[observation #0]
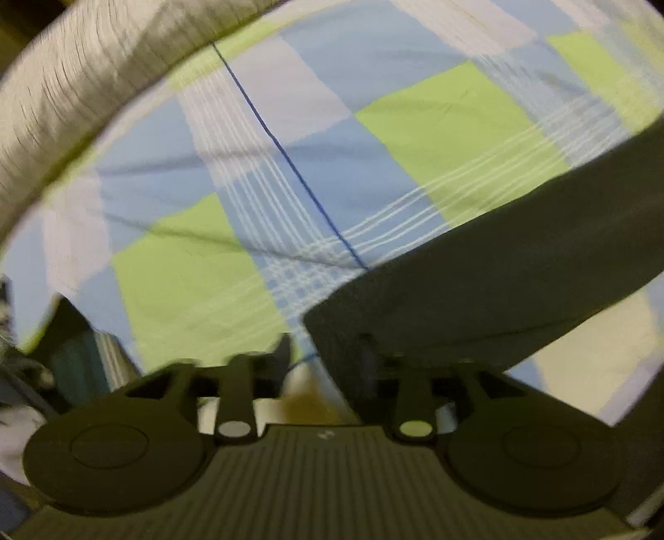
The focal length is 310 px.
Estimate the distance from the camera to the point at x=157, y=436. 5.3 cm
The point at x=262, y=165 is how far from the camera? 25.2 cm
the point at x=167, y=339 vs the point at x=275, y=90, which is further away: The point at x=275, y=90
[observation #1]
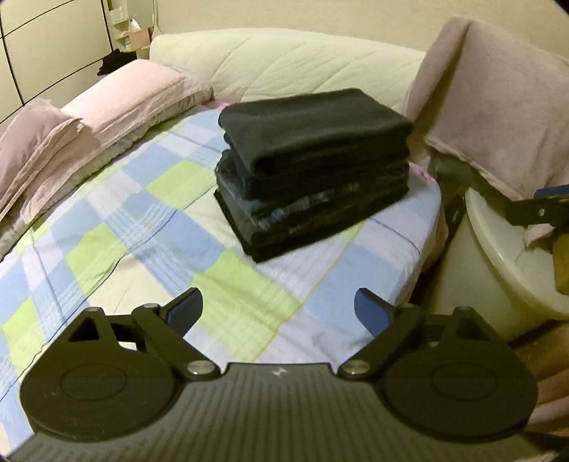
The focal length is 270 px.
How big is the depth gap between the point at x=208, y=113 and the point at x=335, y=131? 41.6 cm
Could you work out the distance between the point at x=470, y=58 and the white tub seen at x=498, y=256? 46.9 cm
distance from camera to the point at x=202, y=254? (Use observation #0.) 24.3 cm
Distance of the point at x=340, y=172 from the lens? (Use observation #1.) 39.4 cm
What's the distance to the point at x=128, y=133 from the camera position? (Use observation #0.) 28.6 cm
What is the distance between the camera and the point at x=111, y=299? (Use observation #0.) 25.0 cm
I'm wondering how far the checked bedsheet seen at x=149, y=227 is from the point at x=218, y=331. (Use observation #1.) 27.1 cm
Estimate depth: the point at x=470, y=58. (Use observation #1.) 40.3 cm
